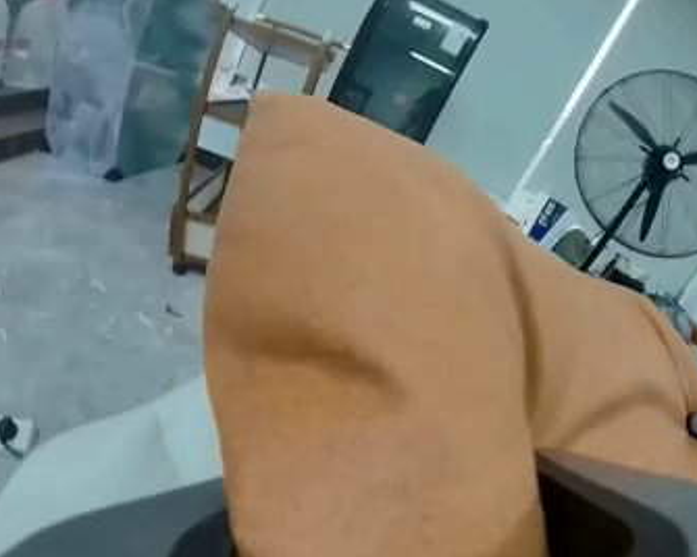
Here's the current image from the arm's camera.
which of the surface at (533,181) and the surface at (150,337) does the camera see from farther away Answer: The surface at (533,181).
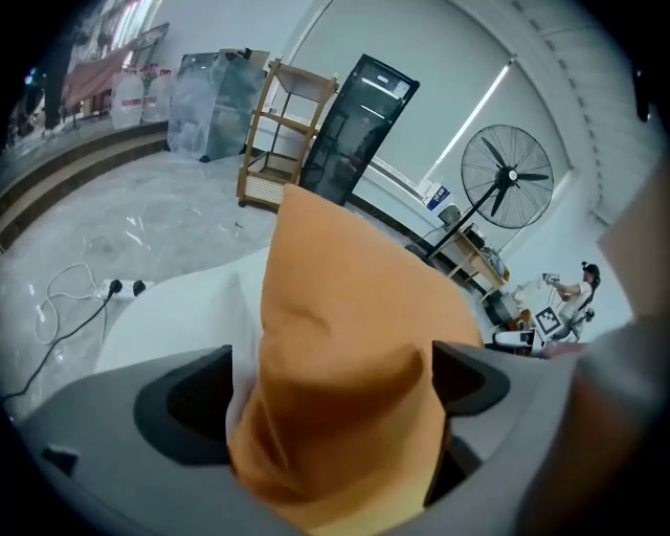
which of the surface at (450,169) and the surface at (355,136) does the camera see from farther away Answer: The surface at (450,169).
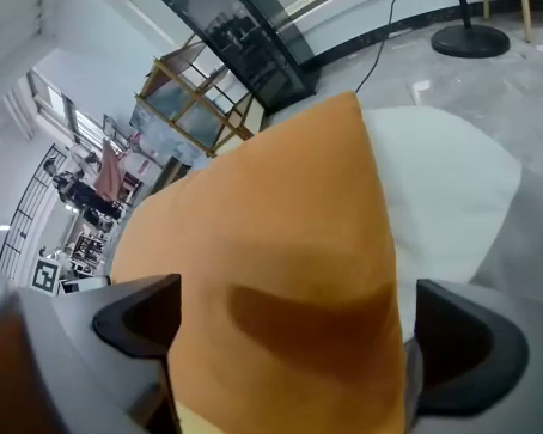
which of the surface at (172,112) and the surface at (371,102) does the camera see from farther away Answer: The surface at (172,112).
